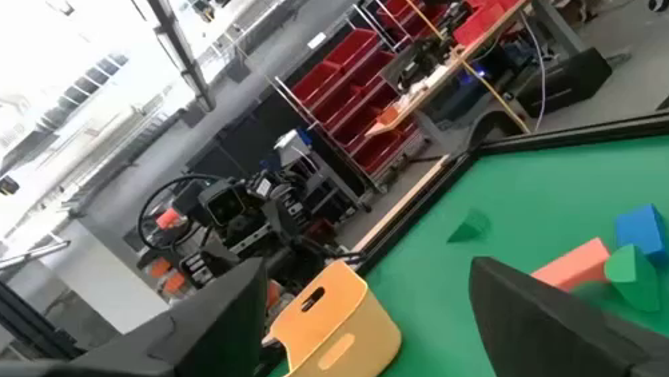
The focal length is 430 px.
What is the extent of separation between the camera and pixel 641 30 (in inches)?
109.98

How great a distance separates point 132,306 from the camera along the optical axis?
158.66 inches

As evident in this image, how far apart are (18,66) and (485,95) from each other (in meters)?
3.60

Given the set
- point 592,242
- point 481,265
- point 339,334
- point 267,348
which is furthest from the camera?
point 267,348

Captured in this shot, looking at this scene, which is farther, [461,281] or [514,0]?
[514,0]

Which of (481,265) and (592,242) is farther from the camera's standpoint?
(592,242)

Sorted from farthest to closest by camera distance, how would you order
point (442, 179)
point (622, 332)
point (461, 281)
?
point (442, 179), point (461, 281), point (622, 332)

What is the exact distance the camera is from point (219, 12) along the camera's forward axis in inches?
152.85

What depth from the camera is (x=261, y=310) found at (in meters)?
0.10

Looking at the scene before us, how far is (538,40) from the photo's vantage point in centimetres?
323.0

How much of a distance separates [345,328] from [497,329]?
14.85 inches

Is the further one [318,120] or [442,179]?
[318,120]

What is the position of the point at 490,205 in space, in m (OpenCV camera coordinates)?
(0.208, 0.023, 0.582)

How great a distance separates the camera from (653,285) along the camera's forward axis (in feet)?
0.95

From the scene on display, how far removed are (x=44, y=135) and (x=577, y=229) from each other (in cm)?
420.4

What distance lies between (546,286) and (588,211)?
393mm

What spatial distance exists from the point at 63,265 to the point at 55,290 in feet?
0.80

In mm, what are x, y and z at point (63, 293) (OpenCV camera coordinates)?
(-2543, 984, 3942)

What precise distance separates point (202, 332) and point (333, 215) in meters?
3.80

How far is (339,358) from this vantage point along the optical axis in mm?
452

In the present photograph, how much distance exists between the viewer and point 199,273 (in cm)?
54.5

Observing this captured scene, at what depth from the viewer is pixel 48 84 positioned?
3493 mm

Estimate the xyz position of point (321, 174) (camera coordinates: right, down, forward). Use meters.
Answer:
(-0.120, -0.117, 3.757)
